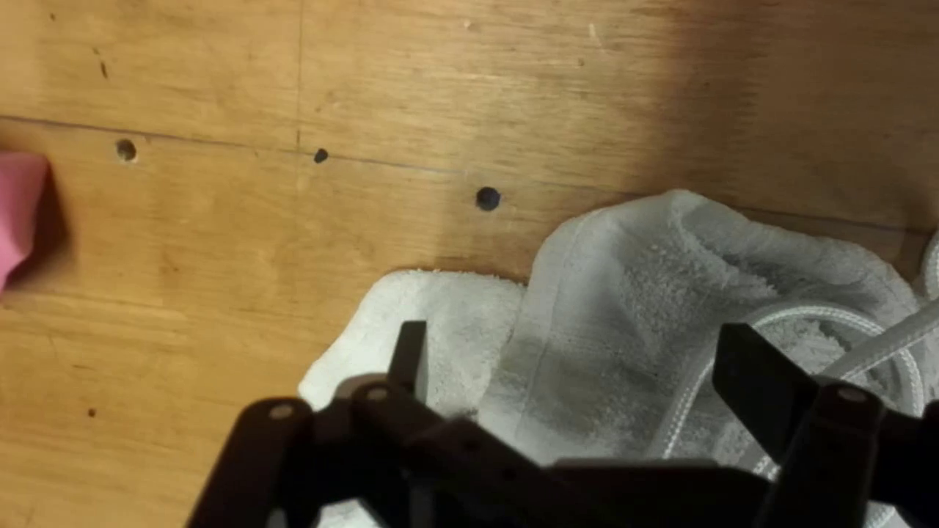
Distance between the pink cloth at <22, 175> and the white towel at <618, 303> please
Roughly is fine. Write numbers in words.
twenty-five centimetres

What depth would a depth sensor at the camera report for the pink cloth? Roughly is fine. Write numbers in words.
twenty-three centimetres

